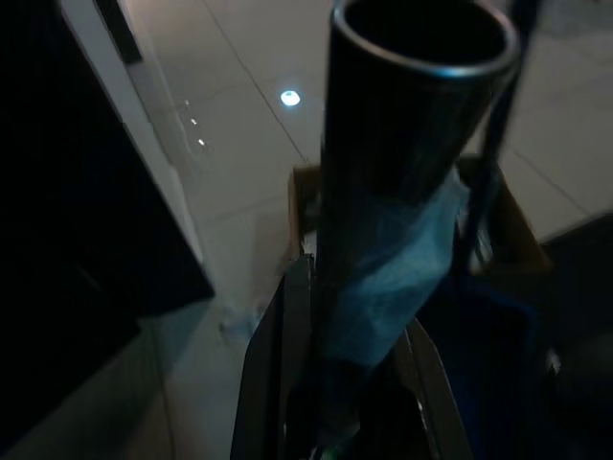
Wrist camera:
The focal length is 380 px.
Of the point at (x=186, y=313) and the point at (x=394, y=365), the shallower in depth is the point at (x=394, y=365).
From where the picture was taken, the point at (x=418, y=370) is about 0.068 metres away.
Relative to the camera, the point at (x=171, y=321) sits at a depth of 0.767 metres.
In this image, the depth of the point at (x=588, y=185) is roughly 0.885 metres.
